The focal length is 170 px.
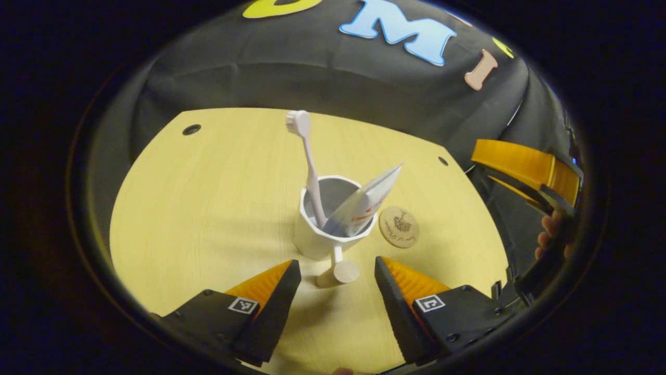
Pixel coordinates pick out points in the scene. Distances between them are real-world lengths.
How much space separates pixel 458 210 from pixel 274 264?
50.9cm

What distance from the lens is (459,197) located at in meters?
0.457

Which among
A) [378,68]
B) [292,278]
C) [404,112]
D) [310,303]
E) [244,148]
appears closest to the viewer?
[292,278]

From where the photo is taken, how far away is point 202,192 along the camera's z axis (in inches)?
8.89

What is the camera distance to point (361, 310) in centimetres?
17.4

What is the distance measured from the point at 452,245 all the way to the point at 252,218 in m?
0.432

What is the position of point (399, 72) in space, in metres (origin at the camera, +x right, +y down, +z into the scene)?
(0.239, -0.483, 0.419)

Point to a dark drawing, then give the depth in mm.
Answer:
(399, 226), 300 mm

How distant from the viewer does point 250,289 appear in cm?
8.2

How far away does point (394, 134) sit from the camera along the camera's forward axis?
0.603 metres

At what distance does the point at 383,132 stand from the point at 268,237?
57.0 centimetres

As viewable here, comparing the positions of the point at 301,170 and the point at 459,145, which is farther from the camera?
the point at 459,145

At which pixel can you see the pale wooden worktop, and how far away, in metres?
[207,209], 0.212 metres

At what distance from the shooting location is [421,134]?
0.633 meters

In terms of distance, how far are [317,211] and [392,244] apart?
179 mm

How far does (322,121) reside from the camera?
0.504m

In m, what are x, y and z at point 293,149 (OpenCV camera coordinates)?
(-0.091, -0.105, 0.363)

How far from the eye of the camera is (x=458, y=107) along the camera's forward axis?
0.474 m

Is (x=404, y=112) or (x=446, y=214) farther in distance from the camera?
(x=404, y=112)
